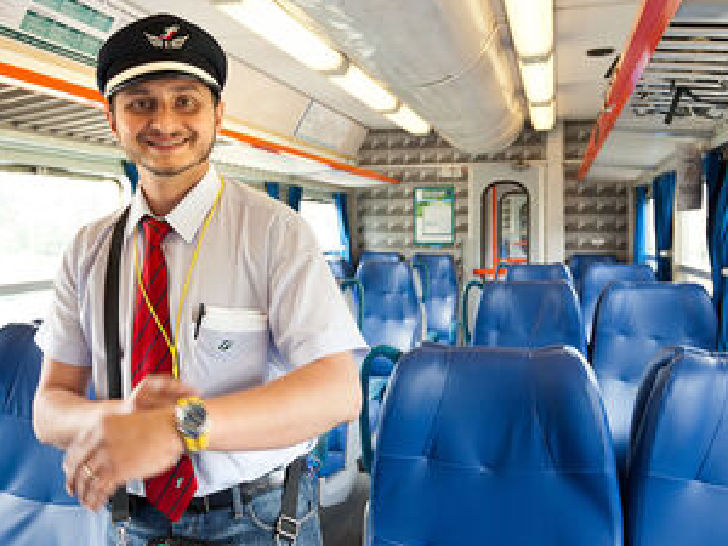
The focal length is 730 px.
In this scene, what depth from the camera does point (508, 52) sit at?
20.9 ft

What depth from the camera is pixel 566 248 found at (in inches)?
428

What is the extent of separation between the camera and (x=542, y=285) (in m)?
4.36

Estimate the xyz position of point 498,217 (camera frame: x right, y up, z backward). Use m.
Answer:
(2.03, 0.83, -11.16)

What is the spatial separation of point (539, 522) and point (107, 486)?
121cm

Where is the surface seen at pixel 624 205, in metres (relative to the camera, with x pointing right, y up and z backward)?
(3.78, 0.98, -10.78)

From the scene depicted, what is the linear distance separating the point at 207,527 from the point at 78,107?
3.23 meters

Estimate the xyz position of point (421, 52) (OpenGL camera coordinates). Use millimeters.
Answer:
(232, 910, -3057)

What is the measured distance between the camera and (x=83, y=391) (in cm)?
139

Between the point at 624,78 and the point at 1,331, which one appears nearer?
the point at 1,331

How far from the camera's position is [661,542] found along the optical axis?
1702 millimetres

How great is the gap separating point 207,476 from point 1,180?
166 inches

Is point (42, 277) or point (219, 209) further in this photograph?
point (42, 277)

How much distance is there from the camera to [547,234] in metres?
10.6

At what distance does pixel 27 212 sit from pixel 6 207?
21cm

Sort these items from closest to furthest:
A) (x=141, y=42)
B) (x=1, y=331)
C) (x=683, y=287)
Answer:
(x=141, y=42) → (x=1, y=331) → (x=683, y=287)

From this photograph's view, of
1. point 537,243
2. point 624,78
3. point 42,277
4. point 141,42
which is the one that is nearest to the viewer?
point 141,42

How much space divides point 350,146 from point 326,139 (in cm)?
138

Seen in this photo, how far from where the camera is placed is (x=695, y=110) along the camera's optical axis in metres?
4.55

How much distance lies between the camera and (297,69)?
6.50m

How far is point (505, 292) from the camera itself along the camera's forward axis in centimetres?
438

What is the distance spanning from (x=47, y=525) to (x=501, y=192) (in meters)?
9.65

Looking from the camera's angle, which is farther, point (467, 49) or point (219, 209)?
point (467, 49)
